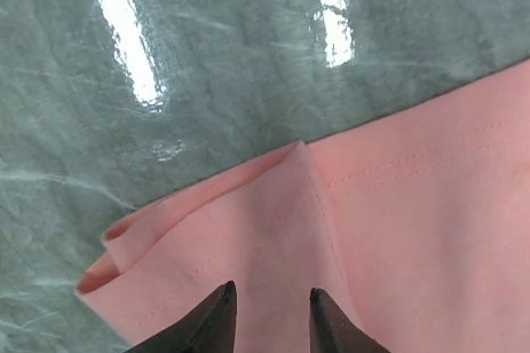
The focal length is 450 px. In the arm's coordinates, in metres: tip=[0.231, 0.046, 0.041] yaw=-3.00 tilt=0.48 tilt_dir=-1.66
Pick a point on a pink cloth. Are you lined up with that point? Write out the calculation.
Pink cloth: at (479, 224)
Going straight down, the gripper lands at: (266, 255)
Offset right in the image ≈ 0.086 m
Offset up in the image ≈ 0.010 m
Image right, in the arm's axes = (cos(yaw), sin(yaw)) = (cos(-3.00), sin(-3.00)) = (-0.990, -0.141)
Image up, in the arm's axes = (-sin(yaw), cos(yaw)) = (0.141, -0.990)
Move = offset right * image right + offset up * image up = 0.086 * (-0.990, -0.141) + 0.010 * (0.141, -0.990) = (-0.084, -0.022) m
Target = tip + move = (0.231, 0.046) + (-0.084, -0.022) = (0.147, 0.024) m
Length of the move = sqrt((-0.084)^2 + (-0.022)^2) = 0.087 m
Lined up (within 0.02 m)? 0.087 >= 0.02, so no
